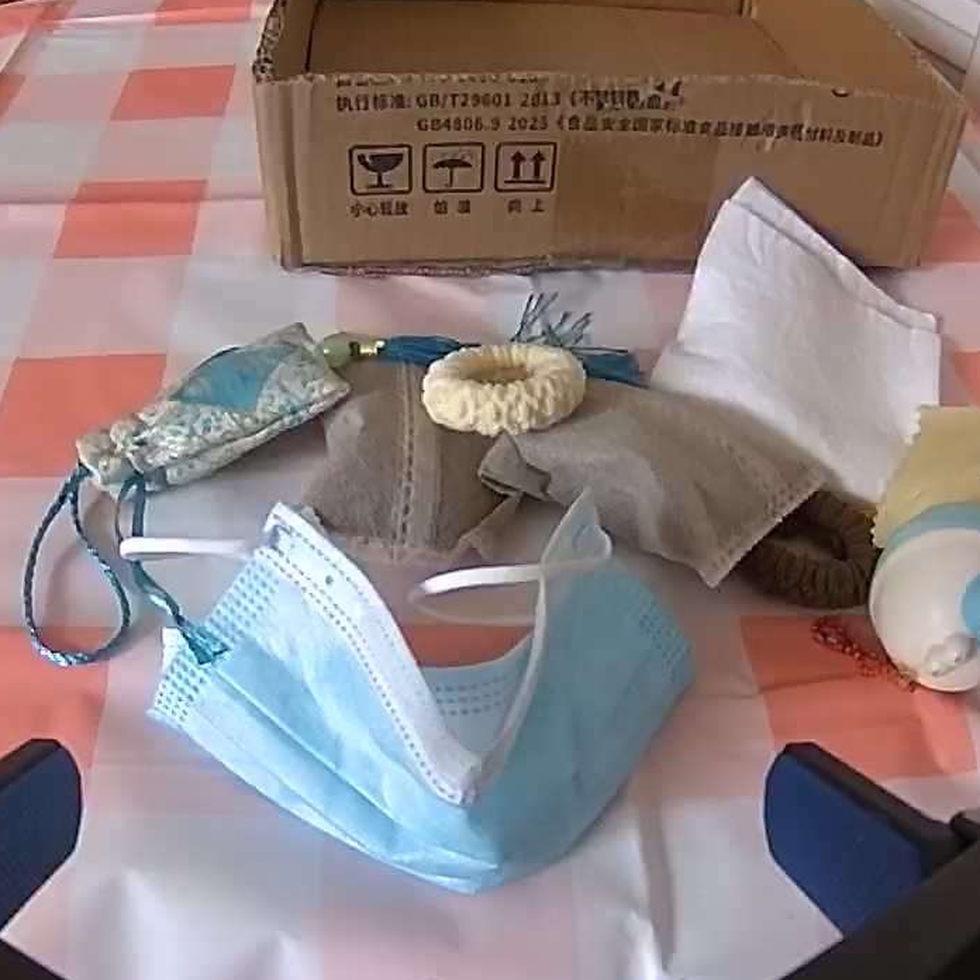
Prompt: Which way should the wrist camera pan, left or right, to bring the white-blue plush toy @ <952, 593> to the middle of the image?
Response: right

Prompt: Splitting the image with a vertical line between the blue pouch @ <213, 417> and the grey mask @ <635, 473>, is the grey mask @ <635, 473> in the right or left part?
Response: right

Prompt: The gripper is over the white-blue plush toy @ <952, 593> and must go to the blue face mask @ <424, 699>. Which way across the image should it move, left or right?
Response: left

Prompt: Is the grey mask @ <635, 473>'s center x pixel coordinate greater than the blue face mask @ <424, 699>'s?
Response: yes

Prompt: If the robot shifts sideways to the camera's right, does it go toward or away from the blue pouch @ <213, 417>?
Response: away from

